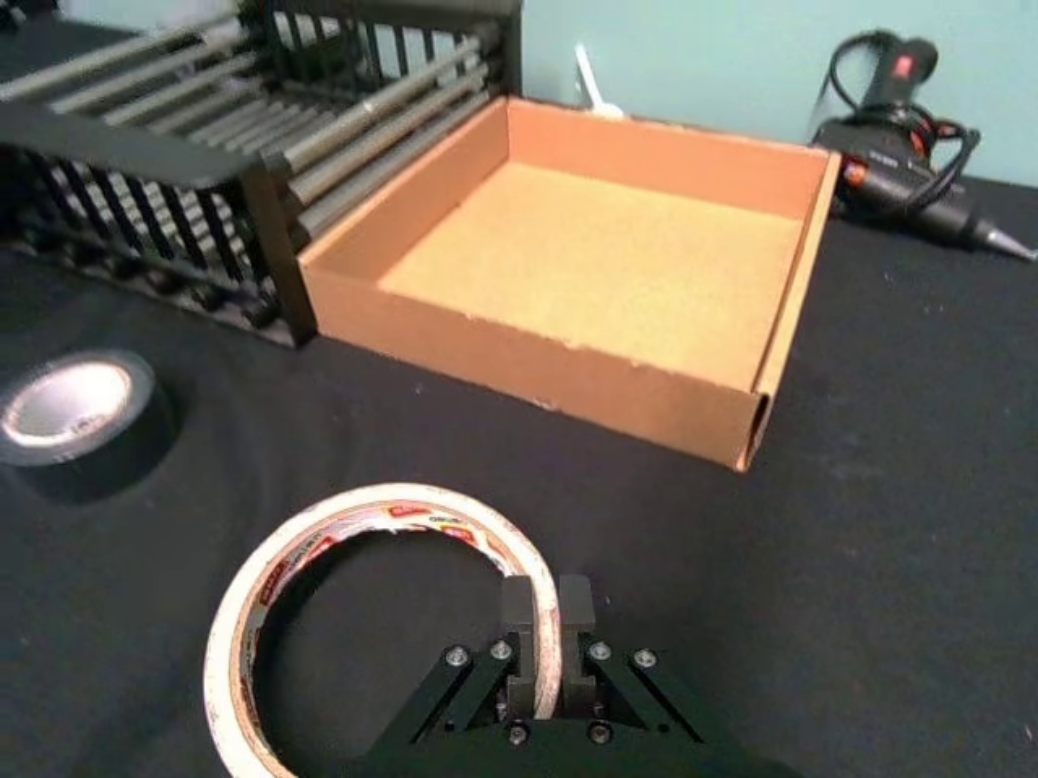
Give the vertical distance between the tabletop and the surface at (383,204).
Its height is 3.6 cm.
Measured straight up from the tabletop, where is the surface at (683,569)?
It's 0.0 cm up.
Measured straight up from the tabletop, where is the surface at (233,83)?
It's 3.2 cm up.
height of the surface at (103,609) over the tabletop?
It's 0.0 cm up.
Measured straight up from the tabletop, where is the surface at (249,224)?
It's 6.4 cm up.
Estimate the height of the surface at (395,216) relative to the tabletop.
Its height is 2.6 cm.
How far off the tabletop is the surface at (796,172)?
Its height is 2.6 cm.
